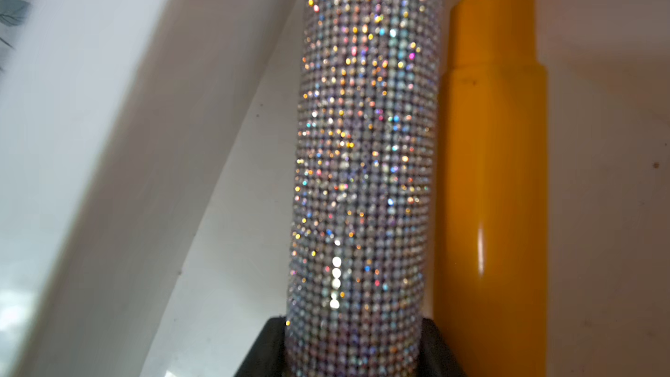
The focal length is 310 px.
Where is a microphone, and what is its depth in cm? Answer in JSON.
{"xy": [365, 129], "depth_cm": 6.7}
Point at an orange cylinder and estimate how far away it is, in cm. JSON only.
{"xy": [491, 175], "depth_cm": 8.3}
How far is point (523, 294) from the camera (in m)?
0.08
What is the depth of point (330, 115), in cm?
6.8
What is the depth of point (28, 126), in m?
0.04
